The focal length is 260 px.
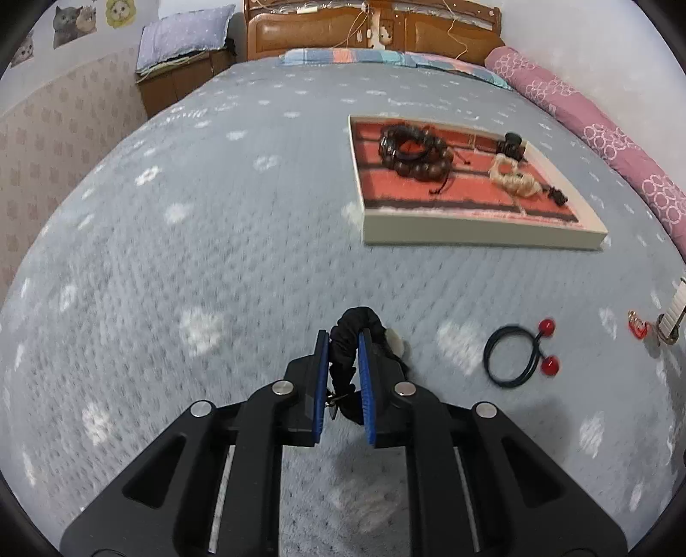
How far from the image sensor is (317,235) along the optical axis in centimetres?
22.8

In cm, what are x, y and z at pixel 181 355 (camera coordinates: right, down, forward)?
(-11.2, 5.7, 15.3)

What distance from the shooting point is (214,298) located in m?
0.184

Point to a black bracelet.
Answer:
(349, 339)

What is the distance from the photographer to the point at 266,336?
0.169 metres

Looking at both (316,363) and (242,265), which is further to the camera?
(242,265)

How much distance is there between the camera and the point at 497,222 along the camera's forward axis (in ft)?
0.663

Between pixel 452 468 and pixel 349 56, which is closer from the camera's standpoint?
pixel 452 468

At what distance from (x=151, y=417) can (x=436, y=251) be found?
0.258 metres

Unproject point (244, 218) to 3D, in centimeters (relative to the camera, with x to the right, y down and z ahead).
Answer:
(-9.5, -5.3, 24.0)

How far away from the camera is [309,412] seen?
2.79 inches

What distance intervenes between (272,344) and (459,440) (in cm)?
13.1

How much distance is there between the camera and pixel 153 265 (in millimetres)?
200

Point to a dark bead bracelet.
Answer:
[411,150]

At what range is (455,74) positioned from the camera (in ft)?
3.347

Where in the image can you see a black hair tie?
(512, 355)

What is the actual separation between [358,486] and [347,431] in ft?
0.117

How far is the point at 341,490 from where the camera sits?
0.365ft

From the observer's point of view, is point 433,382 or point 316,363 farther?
point 433,382

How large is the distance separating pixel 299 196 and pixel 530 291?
24.3 cm
